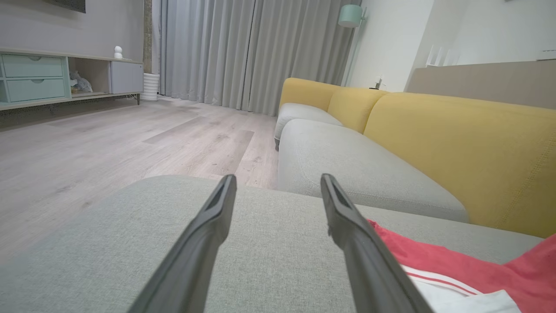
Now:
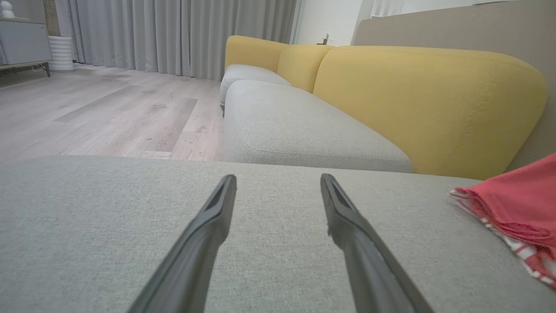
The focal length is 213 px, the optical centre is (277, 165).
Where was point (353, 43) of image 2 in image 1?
[407, 90]
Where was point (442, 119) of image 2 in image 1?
[501, 172]
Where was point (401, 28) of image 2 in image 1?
[458, 79]
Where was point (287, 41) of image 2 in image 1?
[339, 83]
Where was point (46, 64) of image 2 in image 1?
[138, 95]
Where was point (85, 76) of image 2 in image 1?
[165, 106]
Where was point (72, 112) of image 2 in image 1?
[156, 136]
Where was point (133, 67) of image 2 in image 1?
[202, 100]
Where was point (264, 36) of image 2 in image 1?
[317, 78]
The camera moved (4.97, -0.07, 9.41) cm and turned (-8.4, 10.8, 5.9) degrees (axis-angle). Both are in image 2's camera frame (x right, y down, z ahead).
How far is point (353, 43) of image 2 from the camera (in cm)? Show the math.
Match in image 1: (407, 90)
Lens distortion: small
Corrected for the turn = (407, 90) rotated by (8.4, -10.8, -5.9) degrees = (354, 50)
Disparity in y = 50 - 43 = 7 px, too small to triangulate
Depth ≈ 164.4 cm
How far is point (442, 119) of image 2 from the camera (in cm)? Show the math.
Match in image 1: (501, 172)
Lens distortion: too large to triangulate
Depth ≈ 61.8 cm
